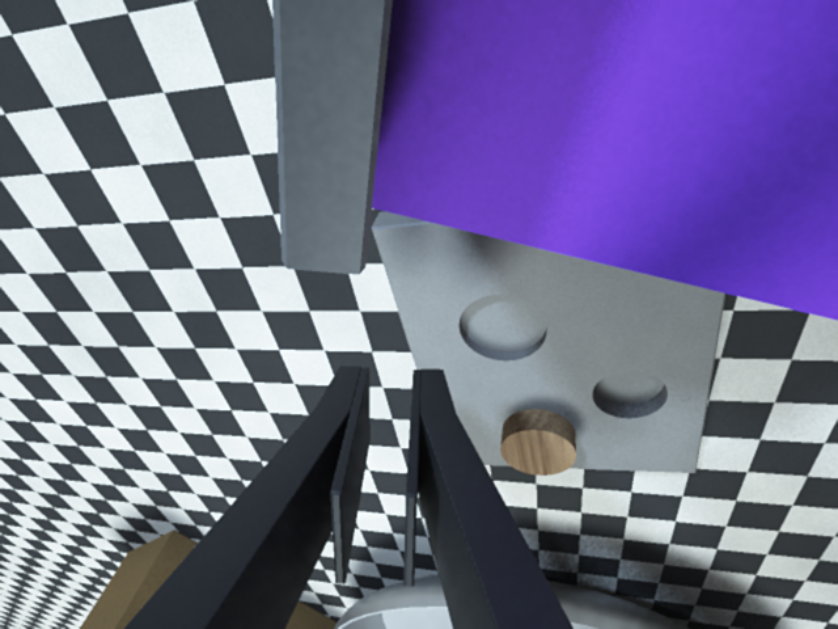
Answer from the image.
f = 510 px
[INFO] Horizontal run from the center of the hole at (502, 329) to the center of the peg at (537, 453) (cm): 4.3
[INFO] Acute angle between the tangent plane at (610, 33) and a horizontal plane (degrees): 0
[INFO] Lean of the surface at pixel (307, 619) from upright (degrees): 0
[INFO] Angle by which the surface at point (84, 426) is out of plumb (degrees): 90
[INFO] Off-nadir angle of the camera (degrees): 41
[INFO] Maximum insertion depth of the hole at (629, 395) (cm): 0.5
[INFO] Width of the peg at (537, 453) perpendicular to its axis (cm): 2.2
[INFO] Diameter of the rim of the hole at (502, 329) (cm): 2.3
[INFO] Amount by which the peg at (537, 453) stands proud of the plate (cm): 0.8
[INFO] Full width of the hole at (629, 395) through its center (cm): 1.9
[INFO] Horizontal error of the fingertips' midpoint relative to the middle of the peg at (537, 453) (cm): 5.6
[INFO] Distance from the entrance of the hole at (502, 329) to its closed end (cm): 0.3
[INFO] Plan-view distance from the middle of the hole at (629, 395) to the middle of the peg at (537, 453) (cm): 3.1
